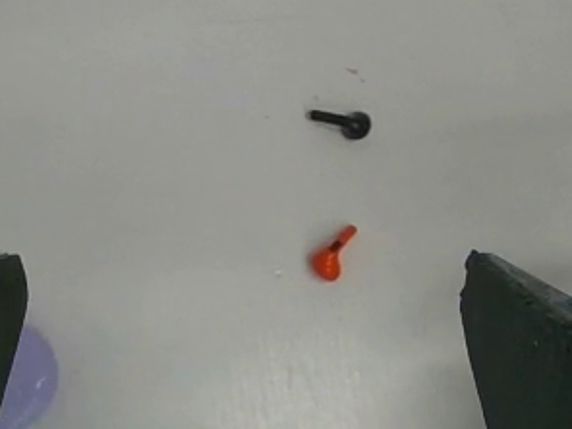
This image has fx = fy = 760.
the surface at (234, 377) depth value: 0.364 m.
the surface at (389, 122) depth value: 0.415 m.
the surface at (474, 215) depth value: 0.413 m.
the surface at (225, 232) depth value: 0.379 m.
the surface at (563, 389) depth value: 0.104 m.
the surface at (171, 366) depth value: 0.358 m.
